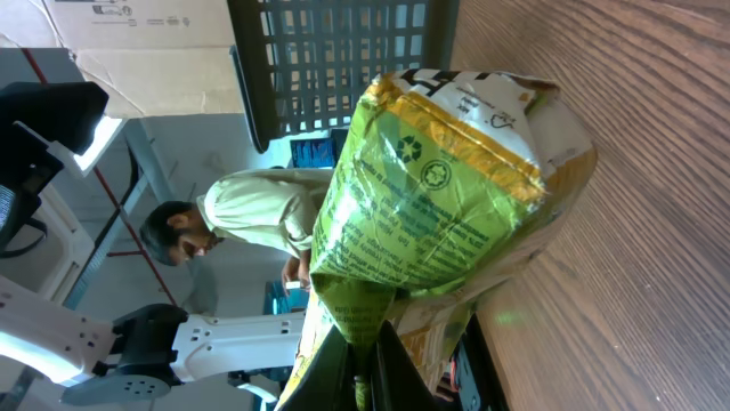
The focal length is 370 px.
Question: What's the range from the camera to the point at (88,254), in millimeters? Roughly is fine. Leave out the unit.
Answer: 2568

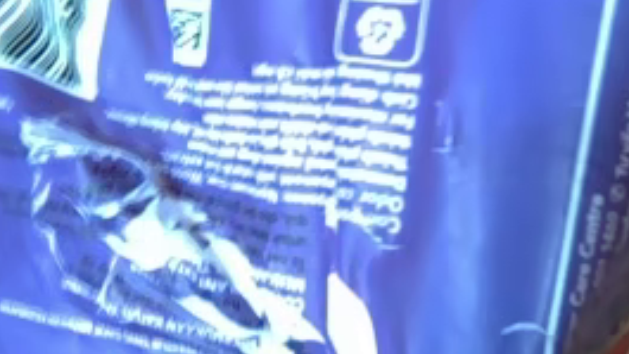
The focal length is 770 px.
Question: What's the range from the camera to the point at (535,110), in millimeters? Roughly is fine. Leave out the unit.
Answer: 65

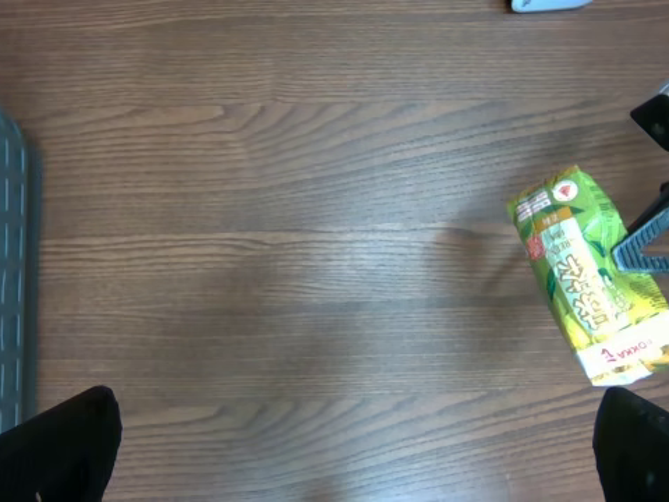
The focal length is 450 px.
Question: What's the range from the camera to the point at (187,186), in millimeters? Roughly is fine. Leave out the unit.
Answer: 436

